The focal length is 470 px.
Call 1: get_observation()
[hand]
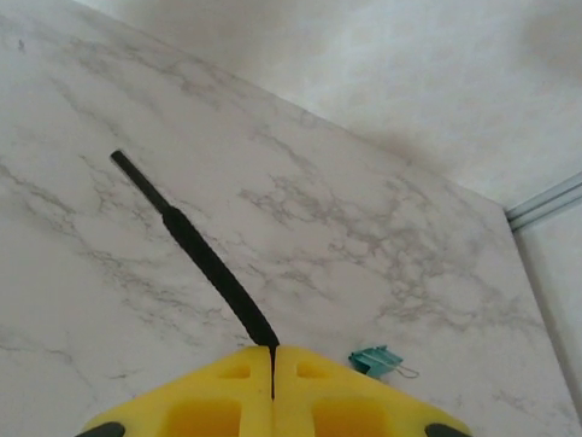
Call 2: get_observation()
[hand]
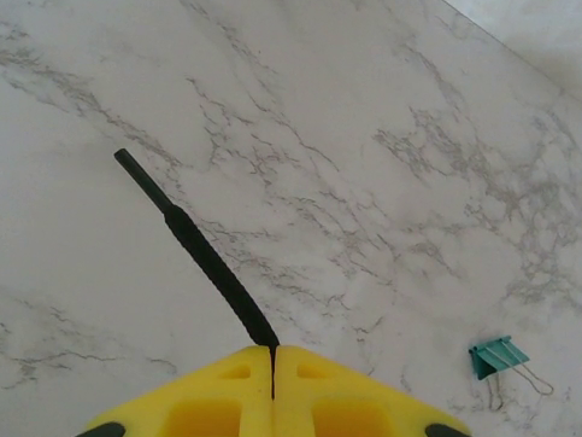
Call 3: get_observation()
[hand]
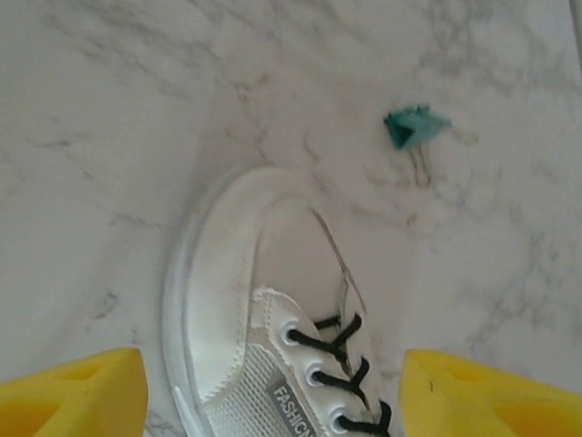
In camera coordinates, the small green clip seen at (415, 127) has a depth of thirty-three centimetres.
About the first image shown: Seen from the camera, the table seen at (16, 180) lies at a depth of thirty-four centimetres.
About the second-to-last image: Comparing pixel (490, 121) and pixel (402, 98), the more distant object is pixel (490, 121).
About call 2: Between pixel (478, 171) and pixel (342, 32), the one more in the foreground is pixel (342, 32).
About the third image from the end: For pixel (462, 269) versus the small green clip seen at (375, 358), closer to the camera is the small green clip seen at (375, 358).
